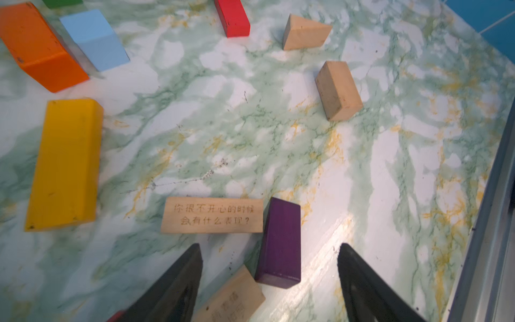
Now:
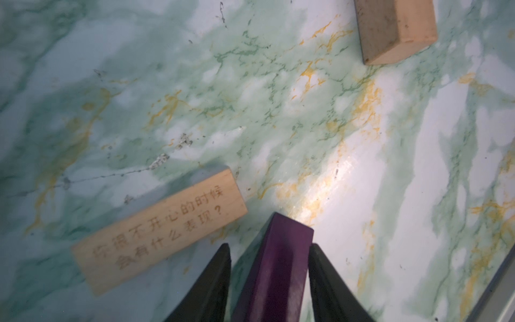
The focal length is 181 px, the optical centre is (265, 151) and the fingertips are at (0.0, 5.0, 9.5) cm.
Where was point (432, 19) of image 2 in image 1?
[358, 96]
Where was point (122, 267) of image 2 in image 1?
[183, 224]
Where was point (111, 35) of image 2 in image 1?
[187, 108]
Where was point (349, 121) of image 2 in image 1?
[323, 152]
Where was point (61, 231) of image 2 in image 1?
[146, 216]
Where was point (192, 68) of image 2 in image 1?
[229, 123]
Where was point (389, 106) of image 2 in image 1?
[347, 144]
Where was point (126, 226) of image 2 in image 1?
[196, 201]
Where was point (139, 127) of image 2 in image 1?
[198, 154]
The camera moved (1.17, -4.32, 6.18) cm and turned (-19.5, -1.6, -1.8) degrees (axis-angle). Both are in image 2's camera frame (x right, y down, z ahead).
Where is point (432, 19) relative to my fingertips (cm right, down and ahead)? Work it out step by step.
In image 1: (358, 96)
Lens distortion: small, but non-square pixels can throw off triangulation
Depth by eye ≈ 10.7 cm
Right of the camera ≈ 9.9 cm
Down from the camera ≈ -7.3 cm
Offset = (right, down, depth) - fingertips = (9.9, -7.3, 10.7) - (0.0, 5.0, 9.5) = (9.9, -12.3, 1.2) cm
Between the fingers? no
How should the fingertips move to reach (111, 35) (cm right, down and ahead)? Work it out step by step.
In image 1: (187, 108)
Lens distortion: small
Without the rotation = (187, 108) rotated by (19.5, 1.6, 1.8) degrees = (184, 32)
Disparity in x = 184 - 111 = 73 px
Pixels from centre = 184 - 265 = -81 px
Depth = (focal length * move right - pixels from centre * move ahead) / disparity = (181 * 1.17 - (-81) * 6.18) / 73 = (211.77 - (-500.58)) / 73 = 712.35 / 73 = 9.8 cm
Right of the camera ≈ -8.5 cm
Down from the camera ≈ -5.8 cm
Offset = (right, down, depth) - fingertips = (-8.5, -5.8, 9.8) - (0.0, 5.0, 9.5) = (-8.5, -10.8, 0.3) cm
Between the fingers? no
